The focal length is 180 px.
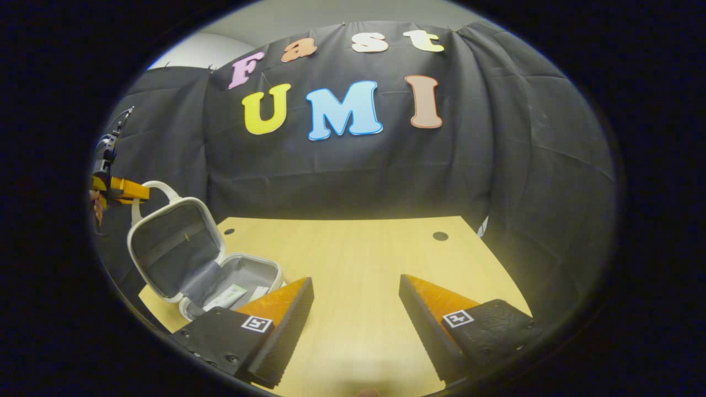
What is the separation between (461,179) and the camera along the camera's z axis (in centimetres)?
69.9

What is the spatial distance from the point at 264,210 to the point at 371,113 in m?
0.74

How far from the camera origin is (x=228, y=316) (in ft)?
0.21

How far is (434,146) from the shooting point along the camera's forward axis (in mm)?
662

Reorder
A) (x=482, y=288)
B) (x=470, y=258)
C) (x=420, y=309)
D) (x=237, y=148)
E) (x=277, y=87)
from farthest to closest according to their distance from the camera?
(x=237, y=148)
(x=277, y=87)
(x=470, y=258)
(x=482, y=288)
(x=420, y=309)

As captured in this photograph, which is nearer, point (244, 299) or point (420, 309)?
point (420, 309)

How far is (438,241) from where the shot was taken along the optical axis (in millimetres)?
539

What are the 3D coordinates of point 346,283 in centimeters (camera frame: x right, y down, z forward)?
(-1.0, 18.6, 41.0)

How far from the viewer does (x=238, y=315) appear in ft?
0.22

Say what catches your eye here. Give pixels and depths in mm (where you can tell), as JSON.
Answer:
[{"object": "white handle", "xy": [160, 190]}, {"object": "pale wooden table", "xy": [359, 258], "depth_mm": 498}, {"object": "suitcase", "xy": [190, 262]}, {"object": "black cloth wall", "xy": [496, 181], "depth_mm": 636}]

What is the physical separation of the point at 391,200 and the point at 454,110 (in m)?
0.56

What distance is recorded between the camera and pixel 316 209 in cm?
84.2

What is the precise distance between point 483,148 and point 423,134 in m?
0.31

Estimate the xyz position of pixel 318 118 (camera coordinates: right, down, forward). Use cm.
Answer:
(-13.5, -46.9, 67.0)

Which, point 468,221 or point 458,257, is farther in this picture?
point 468,221

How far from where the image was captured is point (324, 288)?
39.8 centimetres

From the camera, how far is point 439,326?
6.8 centimetres

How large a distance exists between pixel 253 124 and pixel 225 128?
7.21 inches
